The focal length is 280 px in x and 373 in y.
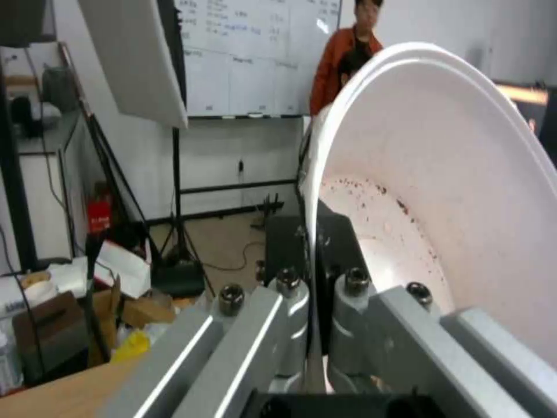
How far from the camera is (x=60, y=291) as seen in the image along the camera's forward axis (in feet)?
2.911

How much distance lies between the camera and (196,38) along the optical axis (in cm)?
230.0

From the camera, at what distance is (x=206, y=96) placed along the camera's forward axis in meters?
2.452

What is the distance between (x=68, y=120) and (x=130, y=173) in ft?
2.540

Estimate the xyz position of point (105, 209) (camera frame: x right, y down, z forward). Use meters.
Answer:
(-1.362, -0.005, 2.215)

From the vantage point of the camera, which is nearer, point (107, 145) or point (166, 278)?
point (166, 278)

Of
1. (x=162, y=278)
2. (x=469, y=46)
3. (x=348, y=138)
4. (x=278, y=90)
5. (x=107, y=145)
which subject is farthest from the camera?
(x=469, y=46)

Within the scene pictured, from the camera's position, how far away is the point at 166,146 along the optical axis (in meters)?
2.595

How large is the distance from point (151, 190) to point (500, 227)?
2.793 m

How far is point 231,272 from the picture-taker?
2.333 metres

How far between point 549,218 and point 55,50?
2713mm

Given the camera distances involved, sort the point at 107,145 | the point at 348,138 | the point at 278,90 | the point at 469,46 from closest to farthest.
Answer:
the point at 348,138
the point at 107,145
the point at 278,90
the point at 469,46

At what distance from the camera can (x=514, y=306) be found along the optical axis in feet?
0.657

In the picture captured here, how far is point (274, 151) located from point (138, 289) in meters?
1.898

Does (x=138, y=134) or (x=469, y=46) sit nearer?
(x=138, y=134)

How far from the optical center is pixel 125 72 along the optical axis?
138.4cm

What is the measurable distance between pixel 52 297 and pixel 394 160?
1.023m

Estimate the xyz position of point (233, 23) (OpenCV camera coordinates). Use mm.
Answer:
(-376, -1196, 2395)

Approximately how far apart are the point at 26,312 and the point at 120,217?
5.537 feet

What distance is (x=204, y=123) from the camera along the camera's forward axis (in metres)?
2.671

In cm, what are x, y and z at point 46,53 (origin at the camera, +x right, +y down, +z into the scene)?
(-164.8, -84.3, 199.2)

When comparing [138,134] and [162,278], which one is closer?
[162,278]

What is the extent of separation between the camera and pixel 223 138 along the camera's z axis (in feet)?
9.193
